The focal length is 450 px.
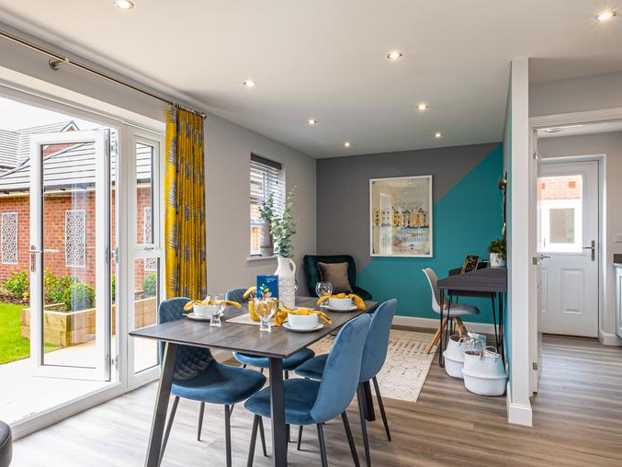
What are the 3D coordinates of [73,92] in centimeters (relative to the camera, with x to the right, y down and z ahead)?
(-159, -94, 284)

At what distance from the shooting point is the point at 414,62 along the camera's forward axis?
127 inches

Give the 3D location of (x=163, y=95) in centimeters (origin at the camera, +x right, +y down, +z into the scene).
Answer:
(-123, -115, 363)

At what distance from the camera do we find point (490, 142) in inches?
237

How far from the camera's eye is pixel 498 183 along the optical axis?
5.90 metres

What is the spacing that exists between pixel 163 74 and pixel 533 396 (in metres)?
3.79

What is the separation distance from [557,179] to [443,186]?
4.26ft

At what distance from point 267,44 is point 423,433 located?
2.66 metres

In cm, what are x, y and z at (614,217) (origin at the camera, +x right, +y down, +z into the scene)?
(329, -17, 524)

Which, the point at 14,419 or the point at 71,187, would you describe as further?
the point at 71,187

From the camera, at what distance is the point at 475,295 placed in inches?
175

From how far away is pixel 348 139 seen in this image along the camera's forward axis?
5633mm

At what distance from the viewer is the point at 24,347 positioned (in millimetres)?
5055

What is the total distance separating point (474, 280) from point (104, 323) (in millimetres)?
3147

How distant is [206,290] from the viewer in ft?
13.2

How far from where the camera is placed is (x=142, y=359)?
3742 mm

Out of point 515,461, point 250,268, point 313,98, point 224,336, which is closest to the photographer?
point 224,336

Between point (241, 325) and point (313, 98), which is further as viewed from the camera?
point (313, 98)

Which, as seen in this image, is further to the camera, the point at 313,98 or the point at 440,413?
the point at 313,98

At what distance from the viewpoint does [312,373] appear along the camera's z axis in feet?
8.90

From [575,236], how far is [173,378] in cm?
511

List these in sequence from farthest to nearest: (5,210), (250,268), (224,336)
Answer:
(5,210), (250,268), (224,336)

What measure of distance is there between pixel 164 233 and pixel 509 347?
2.86 m
